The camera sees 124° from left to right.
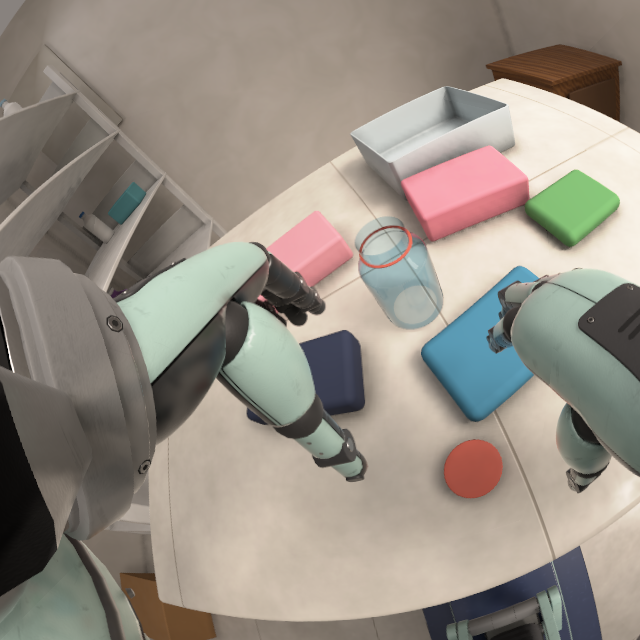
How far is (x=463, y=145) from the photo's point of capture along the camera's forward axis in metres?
0.45

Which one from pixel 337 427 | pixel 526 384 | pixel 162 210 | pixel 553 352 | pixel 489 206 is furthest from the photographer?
pixel 162 210

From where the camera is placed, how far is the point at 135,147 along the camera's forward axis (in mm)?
1394

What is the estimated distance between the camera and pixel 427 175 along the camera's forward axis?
458 mm

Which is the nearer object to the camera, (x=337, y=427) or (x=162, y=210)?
(x=337, y=427)

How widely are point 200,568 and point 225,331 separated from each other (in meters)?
0.54

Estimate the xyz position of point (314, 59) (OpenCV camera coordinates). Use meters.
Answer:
(-0.038, -1.781, 1.475)

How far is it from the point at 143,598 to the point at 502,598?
1.63 m

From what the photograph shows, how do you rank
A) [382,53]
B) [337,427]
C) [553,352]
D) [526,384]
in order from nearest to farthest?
[553,352]
[337,427]
[526,384]
[382,53]

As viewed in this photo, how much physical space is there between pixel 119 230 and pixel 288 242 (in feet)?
4.91

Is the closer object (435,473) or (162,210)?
(435,473)

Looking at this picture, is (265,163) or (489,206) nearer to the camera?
(489,206)

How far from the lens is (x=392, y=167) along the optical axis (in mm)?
474

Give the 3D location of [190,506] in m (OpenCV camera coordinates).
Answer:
(-0.242, 0.348, 0.441)

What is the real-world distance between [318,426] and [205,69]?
224.8 cm

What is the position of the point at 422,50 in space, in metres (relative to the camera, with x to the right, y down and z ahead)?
(0.769, -2.022, 1.473)

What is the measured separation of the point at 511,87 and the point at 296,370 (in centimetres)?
104.9

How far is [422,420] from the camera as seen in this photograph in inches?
13.15

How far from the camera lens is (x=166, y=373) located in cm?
5.9

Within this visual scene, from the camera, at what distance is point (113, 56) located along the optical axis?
105.3 centimetres

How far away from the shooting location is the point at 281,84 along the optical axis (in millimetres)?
1580

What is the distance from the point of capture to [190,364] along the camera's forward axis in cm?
6.6

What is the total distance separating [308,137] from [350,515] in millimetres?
2287
